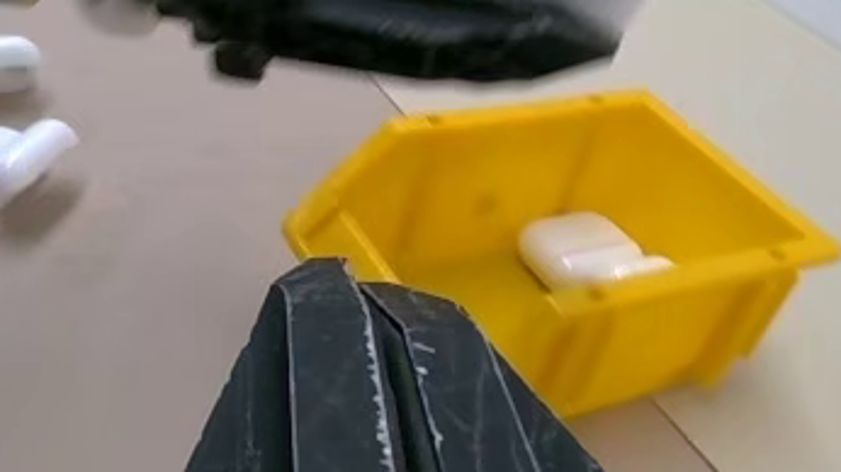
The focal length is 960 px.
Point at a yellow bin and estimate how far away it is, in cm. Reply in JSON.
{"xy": [664, 315], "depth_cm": 31.8}
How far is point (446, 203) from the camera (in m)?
0.387
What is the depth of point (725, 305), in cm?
33.4
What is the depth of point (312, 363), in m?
0.070
